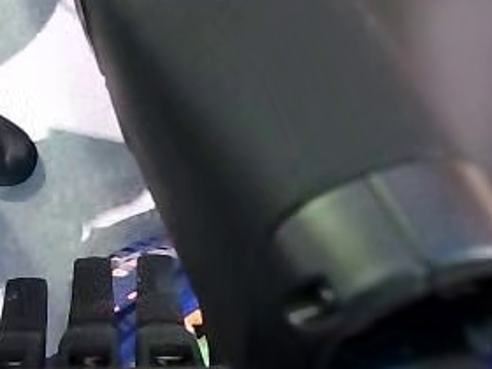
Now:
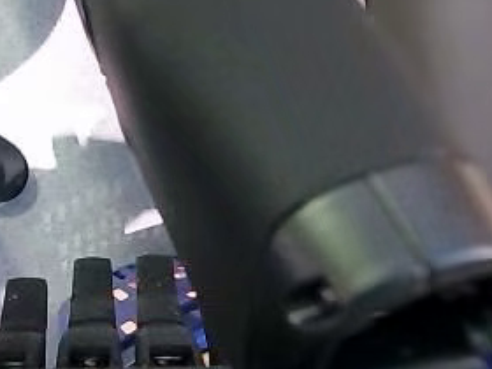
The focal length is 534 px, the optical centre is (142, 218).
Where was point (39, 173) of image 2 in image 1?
[48, 155]
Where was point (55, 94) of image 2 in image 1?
[63, 78]
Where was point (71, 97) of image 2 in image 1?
[79, 82]
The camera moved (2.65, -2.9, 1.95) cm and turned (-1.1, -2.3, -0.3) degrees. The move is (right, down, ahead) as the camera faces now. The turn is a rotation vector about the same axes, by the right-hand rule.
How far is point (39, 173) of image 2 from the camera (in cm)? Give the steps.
Match in image 1: (48, 155)
Lens distortion: small
Without the rotation = (48, 155) rotated by (1.1, 2.3, 0.3) degrees = (70, 145)
Disparity in x = 70 - 39 = 31 px
Pixels from centre = 70 - 142 = -72 px
Depth = (focal length * move right - pixels from centre * move ahead) / disparity = (534 * 2.65 - (-72) * 1.95) / 31 = (1415.1 - (-140.4)) / 31 = 1555.5 / 31 = 50.2 cm
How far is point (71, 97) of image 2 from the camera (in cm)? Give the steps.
Match in image 1: (79, 82)
Lens distortion: small
Without the rotation = (79, 82) rotated by (1.1, 2.3, 0.3) degrees = (101, 71)
Disparity in x = 101 - 71 = 30 px
Pixels from centre = 101 - 142 = -41 px
Depth = (focal length * move right - pixels from centre * move ahead) / disparity = (534 * 2.65 - (-41) * 1.95) / 30 = (1415.1 - (-79.95)) / 30 = 1495.05 / 30 = 49.8 cm
